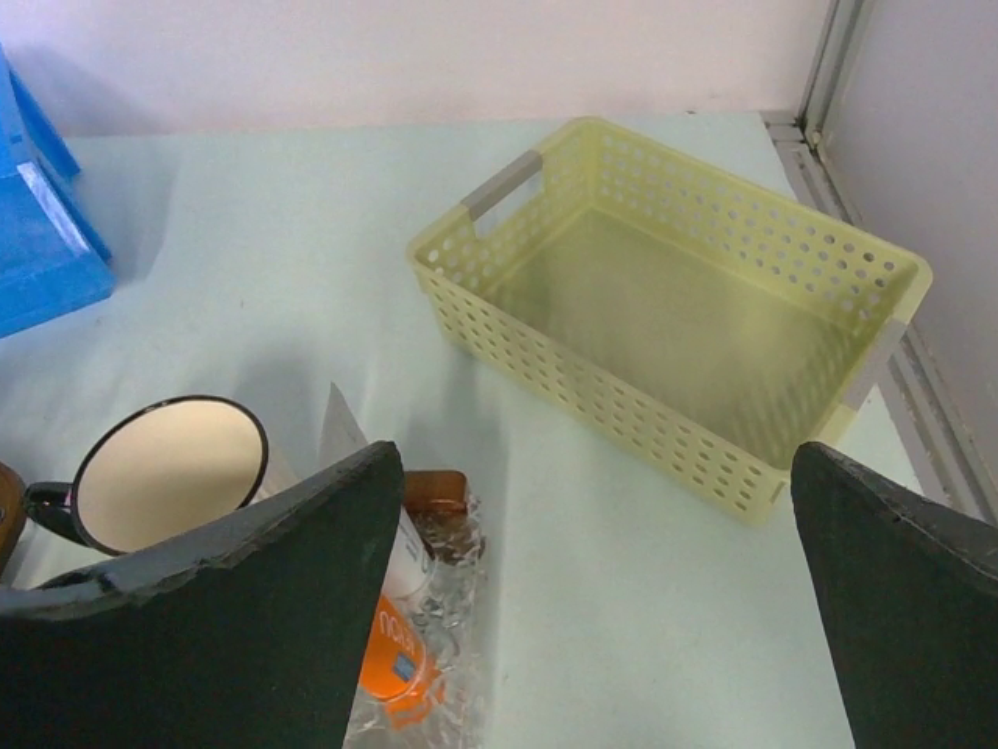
Tell me whether the yellow basket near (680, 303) is left or right of the end effector. Answer in a sentence.
Answer:
For the yellow basket, it's right.
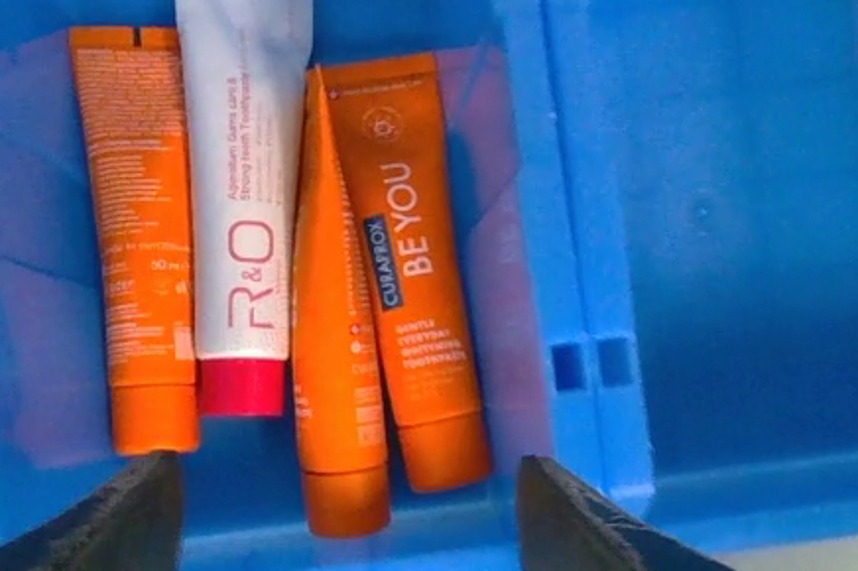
Tell me whether the blue plastic bin near (809, 105) is left or right of the end effector. Answer in a sentence.
Answer:
For the blue plastic bin near (809, 105), it's right.
